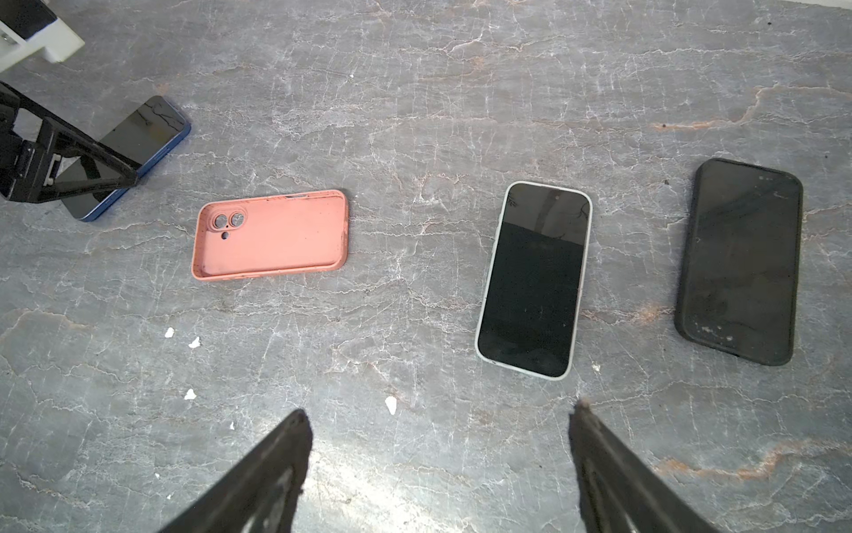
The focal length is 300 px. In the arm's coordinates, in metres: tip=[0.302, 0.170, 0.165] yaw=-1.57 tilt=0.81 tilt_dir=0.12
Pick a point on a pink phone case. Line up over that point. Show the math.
Pink phone case: at (272, 236)
Where the gripper would land: (459, 391)
Gap right in the image ≈ -0.179 m
Gap up in the image ≈ 0.133 m
Image right, in the arm's axes = (cos(yaw), sin(yaw)) = (cos(-1.57), sin(-1.57)) = (0.001, -1.000)
Image up, in the arm's axes = (-sin(yaw), cos(yaw)) = (1.000, 0.001)
Move = gap right × image right + gap up × image up = -0.179 × (0.001, -1.000) + 0.133 × (1.000, 0.001) = (0.133, 0.179) m
New position = tip + move = (0.302, 0.170) + (0.133, 0.179) = (0.435, 0.349) m
Distance to move = √(0.133² + 0.179²) = 0.223 m
Already lined up (within 0.02 m)? 0.223 ≥ 0.02, so no
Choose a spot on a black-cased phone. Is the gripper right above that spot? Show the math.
Black-cased phone: at (740, 261)
Where the gripper would land: (459, 391)
Gap right in the image ≈ 0.223 m
Gap up in the image ≈ 0.089 m
Image right, in the arm's axes = (cos(yaw), sin(yaw)) = (cos(-1.57), sin(-1.57)) = (0.001, -1.000)
Image up, in the arm's axes = (-sin(yaw), cos(yaw)) = (1.000, 0.001)
Move = gap right × image right + gap up × image up = 0.223 × (0.001, -1.000) + 0.089 × (1.000, 0.001) = (0.089, -0.223) m
New position = tip + move = (0.302, 0.170) + (0.089, -0.223) = (0.391, -0.053) m
Distance to move = √(0.089² + (-0.223)²) = 0.240 m
Lined up (within 0.02 m)? 0.240 ≥ 0.02, so no
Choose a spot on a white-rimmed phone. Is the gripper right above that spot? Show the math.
White-rimmed phone: at (535, 276)
Where the gripper would land: (459, 391)
Gap right in the image ≈ 0.066 m
Gap up in the image ≈ 0.083 m
Image right, in the arm's axes = (cos(yaw), sin(yaw)) = (cos(-1.57), sin(-1.57)) = (0.001, -1.000)
Image up, in the arm's axes = (-sin(yaw), cos(yaw)) = (1.000, 0.001)
Move = gap right × image right + gap up × image up = 0.066 × (0.001, -1.000) + 0.083 × (1.000, 0.001) = (0.083, -0.066) m
New position = tip + move = (0.302, 0.170) + (0.083, -0.066) = (0.385, 0.104) m
Distance to move = √(0.083² + (-0.066)²) = 0.106 m
Lined up (within 0.02 m)? 0.106 ≥ 0.02, so no
